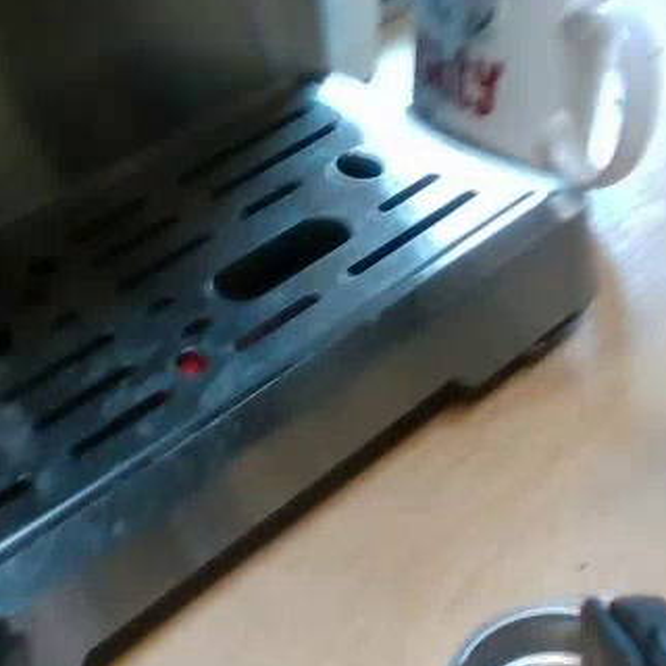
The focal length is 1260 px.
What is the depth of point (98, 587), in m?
0.32
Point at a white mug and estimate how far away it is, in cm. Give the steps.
Position in the image: (525, 26)
Edges: (417, 38), (652, 38)
Span in the image = 652 - 417 = 235 px
True span ≈ 9.4 cm
Depth = focal length * true span / span in the image = 1260 * 9.4 / 235 = 50.4 cm
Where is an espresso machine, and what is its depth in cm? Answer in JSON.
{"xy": [21, 273], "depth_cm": 39.4}
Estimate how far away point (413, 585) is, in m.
0.37
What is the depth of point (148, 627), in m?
0.36
